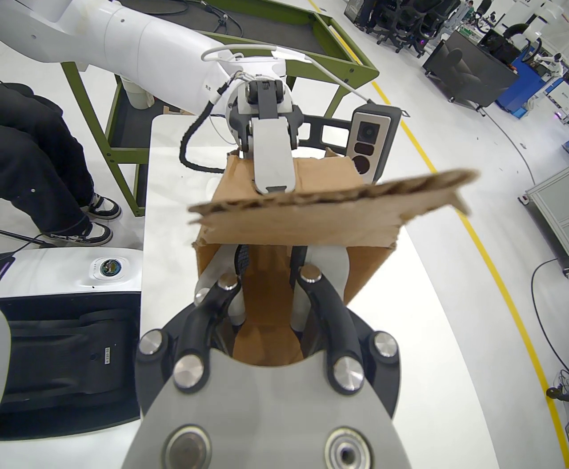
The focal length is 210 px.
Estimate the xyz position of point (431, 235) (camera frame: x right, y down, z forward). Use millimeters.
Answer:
(1124, 64, 1470)

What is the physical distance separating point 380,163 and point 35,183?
2.528 feet

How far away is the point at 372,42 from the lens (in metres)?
3.116

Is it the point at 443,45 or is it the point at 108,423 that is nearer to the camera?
the point at 108,423

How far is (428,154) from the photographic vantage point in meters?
1.985

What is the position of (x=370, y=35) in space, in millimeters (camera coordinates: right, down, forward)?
(1585, -3107, 3245)

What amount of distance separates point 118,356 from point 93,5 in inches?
28.01

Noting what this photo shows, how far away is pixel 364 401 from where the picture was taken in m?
0.050

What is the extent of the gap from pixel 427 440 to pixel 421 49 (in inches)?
203.40

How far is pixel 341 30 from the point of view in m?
0.653

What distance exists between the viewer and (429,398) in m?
0.364

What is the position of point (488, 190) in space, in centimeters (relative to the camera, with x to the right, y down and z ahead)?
(217.5, -36.5, 199.4)

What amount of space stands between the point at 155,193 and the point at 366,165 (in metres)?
0.399

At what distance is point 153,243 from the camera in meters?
0.385

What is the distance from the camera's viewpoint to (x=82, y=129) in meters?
1.069

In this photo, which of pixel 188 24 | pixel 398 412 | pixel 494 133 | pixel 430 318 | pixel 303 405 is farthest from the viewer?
pixel 494 133

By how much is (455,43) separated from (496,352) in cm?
396.0

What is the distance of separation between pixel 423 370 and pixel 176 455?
20.30 inches

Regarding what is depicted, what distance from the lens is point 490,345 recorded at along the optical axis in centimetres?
116.4

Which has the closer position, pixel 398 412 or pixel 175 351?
pixel 175 351

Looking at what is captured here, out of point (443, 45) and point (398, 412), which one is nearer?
point (398, 412)

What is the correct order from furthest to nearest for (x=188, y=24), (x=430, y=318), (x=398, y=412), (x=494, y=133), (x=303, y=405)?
1. (x=494, y=133)
2. (x=188, y=24)
3. (x=430, y=318)
4. (x=398, y=412)
5. (x=303, y=405)

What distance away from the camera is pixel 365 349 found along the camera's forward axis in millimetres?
67
